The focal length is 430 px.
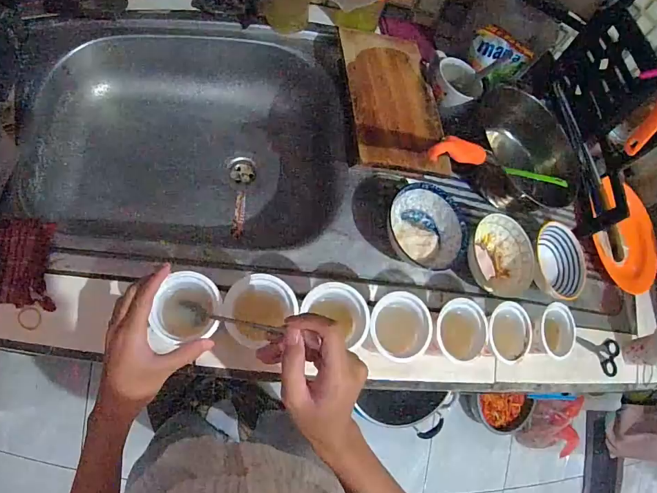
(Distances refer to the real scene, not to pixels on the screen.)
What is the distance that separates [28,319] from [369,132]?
0.485m

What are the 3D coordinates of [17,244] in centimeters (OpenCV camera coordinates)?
(-36.9, -1.2, 41.3)

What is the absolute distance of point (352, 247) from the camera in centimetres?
54.5

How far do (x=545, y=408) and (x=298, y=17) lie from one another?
1565mm

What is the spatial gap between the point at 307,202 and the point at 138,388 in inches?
13.86

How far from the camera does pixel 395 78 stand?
58.9 cm

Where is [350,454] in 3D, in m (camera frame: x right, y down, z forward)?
(0.027, 0.173, 0.332)

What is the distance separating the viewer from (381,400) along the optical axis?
3.883 ft

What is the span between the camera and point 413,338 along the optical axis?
1.461 feet

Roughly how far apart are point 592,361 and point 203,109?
0.792 m

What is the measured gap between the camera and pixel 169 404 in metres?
1.124

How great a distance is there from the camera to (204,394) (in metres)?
1.183

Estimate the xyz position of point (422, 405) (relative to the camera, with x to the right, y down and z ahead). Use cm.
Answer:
(31.3, 46.8, 123.0)

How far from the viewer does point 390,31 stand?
678 millimetres

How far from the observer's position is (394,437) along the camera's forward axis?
4.335 ft

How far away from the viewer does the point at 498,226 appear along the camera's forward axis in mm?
586
